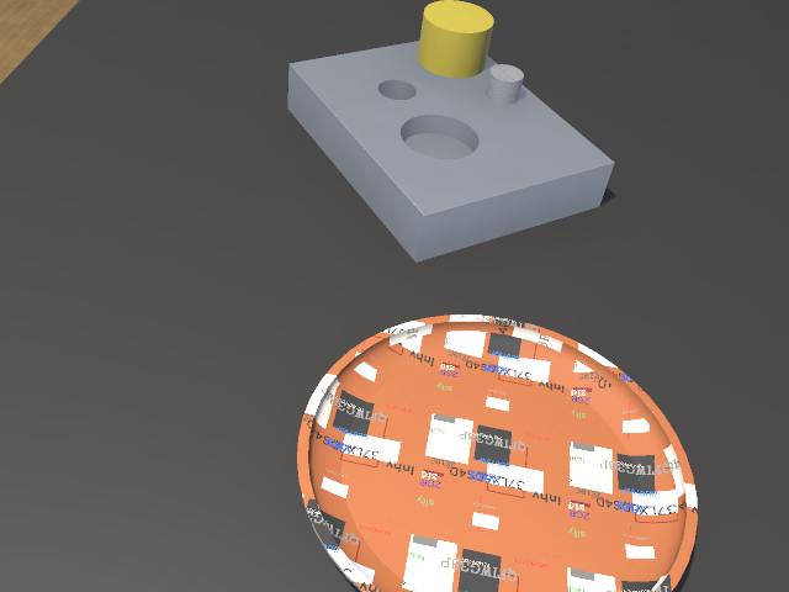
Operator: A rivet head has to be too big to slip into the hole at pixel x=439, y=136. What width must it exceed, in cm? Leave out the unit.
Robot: 5
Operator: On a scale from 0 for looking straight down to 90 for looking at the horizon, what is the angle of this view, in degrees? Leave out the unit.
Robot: 47
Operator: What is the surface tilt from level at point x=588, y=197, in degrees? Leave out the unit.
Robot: 90
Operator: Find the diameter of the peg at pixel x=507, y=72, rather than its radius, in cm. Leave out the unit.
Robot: 2
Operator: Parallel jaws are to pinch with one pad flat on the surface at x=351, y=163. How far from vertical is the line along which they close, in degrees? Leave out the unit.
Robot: 90
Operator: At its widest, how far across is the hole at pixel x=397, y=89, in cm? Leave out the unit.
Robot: 3
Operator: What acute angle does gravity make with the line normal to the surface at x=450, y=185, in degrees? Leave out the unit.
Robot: 0
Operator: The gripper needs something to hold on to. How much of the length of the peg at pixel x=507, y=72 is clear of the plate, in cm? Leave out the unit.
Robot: 2
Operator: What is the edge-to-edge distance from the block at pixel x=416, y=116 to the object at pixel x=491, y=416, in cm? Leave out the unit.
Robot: 6
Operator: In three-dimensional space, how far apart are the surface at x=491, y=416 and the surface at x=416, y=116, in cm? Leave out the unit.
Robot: 23
